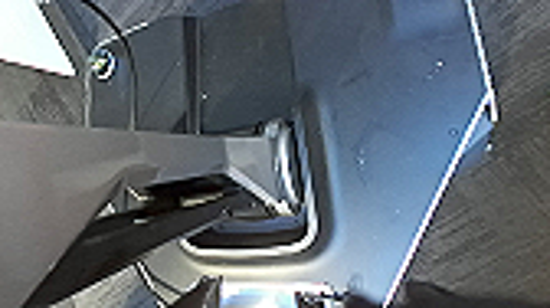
[request] Now determine: the spot at <175, 44> or the spot at <361, 73>, which is farther from the camera? Answer in a sentence.
[reply] Given the spot at <175, 44> and the spot at <361, 73>, the farther one from the lens is the spot at <175, 44>.
[request] The spot at <220, 253> or the spot at <397, 86>: which one is farther away from the camera? Answer in a sentence.
[reply] Measured from the camera, the farther of the spot at <220, 253> and the spot at <397, 86> is the spot at <220, 253>.
[request] Need to know the nearer one: the spot at <394, 21> or the spot at <142, 99>. Answer in a sentence.
[reply] Of the spot at <394, 21> and the spot at <142, 99>, the camera is closer to the spot at <394, 21>.
